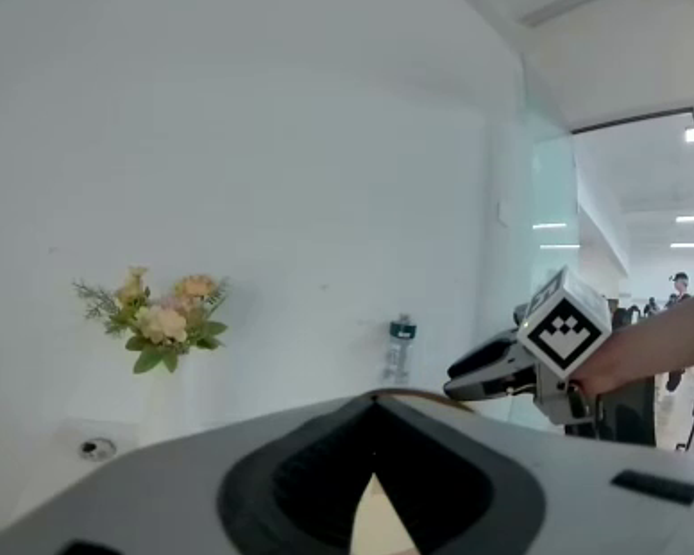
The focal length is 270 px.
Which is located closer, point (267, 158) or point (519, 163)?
point (267, 158)

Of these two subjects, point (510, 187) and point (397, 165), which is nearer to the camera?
point (397, 165)

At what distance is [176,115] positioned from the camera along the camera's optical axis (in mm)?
430

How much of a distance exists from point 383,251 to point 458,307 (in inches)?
14.29

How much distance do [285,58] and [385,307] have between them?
2.189ft

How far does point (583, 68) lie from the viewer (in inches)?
39.87

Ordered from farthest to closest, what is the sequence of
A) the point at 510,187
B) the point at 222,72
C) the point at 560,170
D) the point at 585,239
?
the point at 585,239, the point at 560,170, the point at 510,187, the point at 222,72

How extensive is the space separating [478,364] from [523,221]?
40.48 inches

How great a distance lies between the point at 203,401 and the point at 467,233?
0.890 meters

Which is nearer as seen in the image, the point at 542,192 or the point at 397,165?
the point at 397,165

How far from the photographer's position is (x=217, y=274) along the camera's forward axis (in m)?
0.499

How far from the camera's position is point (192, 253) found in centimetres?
47.3

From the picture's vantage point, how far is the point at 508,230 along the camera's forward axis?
3.269 feet

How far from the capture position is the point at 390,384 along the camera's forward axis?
2.277 feet

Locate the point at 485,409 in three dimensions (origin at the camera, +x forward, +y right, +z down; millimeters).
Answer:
(908, 526, 516)

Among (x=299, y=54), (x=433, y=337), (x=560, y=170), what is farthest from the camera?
(x=560, y=170)

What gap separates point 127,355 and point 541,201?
164.0 centimetres

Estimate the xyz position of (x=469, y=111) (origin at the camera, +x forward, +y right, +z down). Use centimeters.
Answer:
(85.2, 45.4, -62.6)

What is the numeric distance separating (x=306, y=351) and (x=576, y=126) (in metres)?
2.211

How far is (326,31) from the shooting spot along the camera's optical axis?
0.562m

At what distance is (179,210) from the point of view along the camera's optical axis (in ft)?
1.494

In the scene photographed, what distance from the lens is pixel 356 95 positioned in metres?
0.622

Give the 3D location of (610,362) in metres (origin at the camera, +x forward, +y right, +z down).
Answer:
(0.185, 0.250, 0.085)
